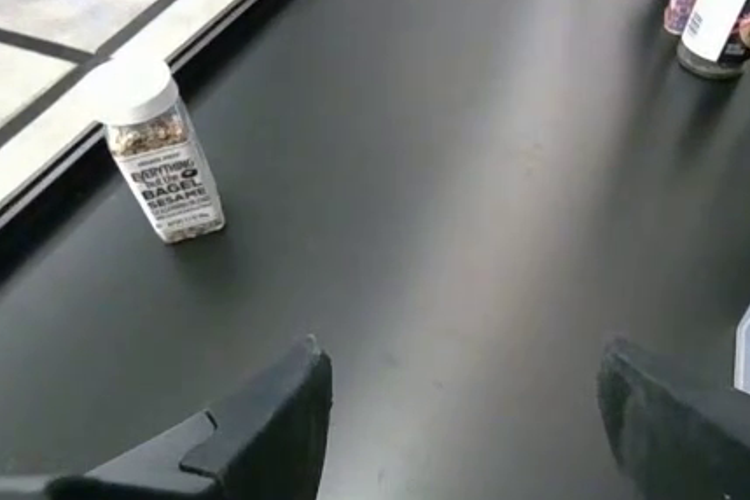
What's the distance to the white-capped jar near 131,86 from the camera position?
Roughly 29.6 cm
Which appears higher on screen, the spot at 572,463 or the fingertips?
The fingertips
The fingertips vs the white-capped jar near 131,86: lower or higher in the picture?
Lower
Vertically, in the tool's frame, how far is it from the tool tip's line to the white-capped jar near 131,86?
Up by 4.4 cm
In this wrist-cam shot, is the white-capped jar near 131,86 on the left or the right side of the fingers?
Left
